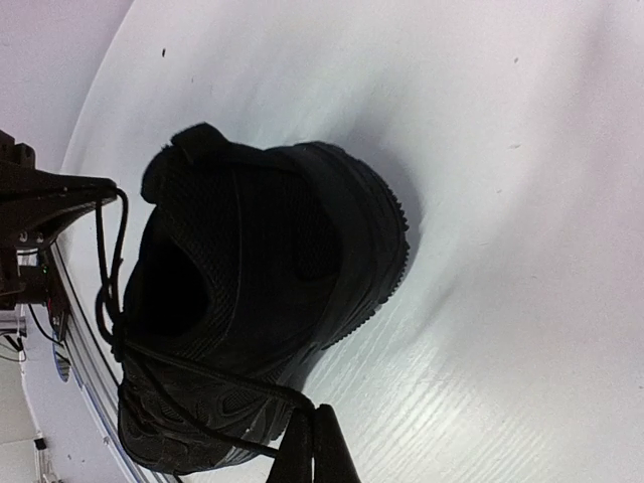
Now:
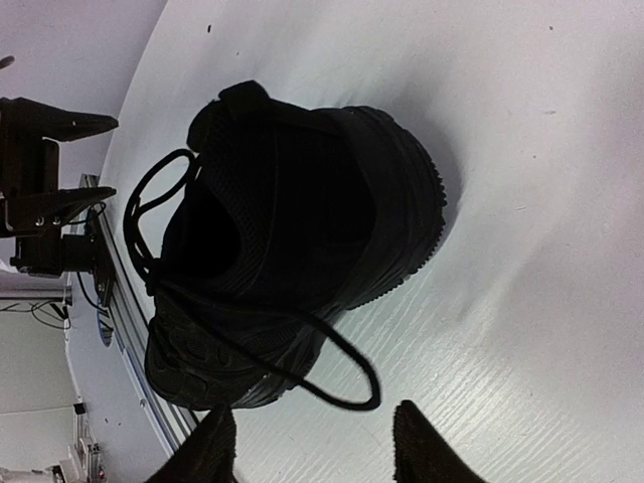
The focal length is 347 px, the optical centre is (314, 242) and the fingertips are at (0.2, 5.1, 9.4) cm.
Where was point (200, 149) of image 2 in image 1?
[157, 197]
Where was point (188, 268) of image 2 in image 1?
[155, 324]
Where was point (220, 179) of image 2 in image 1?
[182, 227]
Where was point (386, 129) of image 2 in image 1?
[342, 162]
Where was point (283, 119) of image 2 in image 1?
[240, 159]
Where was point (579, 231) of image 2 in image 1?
[544, 265]
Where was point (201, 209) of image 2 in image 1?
[164, 259]
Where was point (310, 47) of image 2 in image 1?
[268, 76]
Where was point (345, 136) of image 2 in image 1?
[303, 172]
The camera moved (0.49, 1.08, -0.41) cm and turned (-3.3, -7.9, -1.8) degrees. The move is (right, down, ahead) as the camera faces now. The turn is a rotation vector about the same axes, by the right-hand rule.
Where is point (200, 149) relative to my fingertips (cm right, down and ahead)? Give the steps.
Same point in image 1: (157, 197)
Lens distortion: too large to triangulate
Depth ≈ 10.9 cm
Right of the camera ≈ -3.8 cm
Down from the camera ≈ -3.1 cm
Offset = (right, down, depth) - fingertips = (-3.8, -3.1, 10.9) - (0.2, 5.1, 9.4) = (-4.0, -8.2, 1.5) cm
Would closing now pinch that exact spot? no
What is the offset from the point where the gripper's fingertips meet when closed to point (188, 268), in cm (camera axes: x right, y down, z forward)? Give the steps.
Same point in image 1: (155, 324)
Lens distortion: too large to triangulate
Depth ≈ 15.3 cm
Right of the camera ≈ -5.8 cm
Down from the camera ≈ 1.2 cm
Offset = (right, down, depth) - fingertips = (-5.8, 1.2, 15.3) - (0.2, 5.1, 9.4) = (-6.0, -3.9, 5.9) cm
Would closing now pinch that exact spot? no
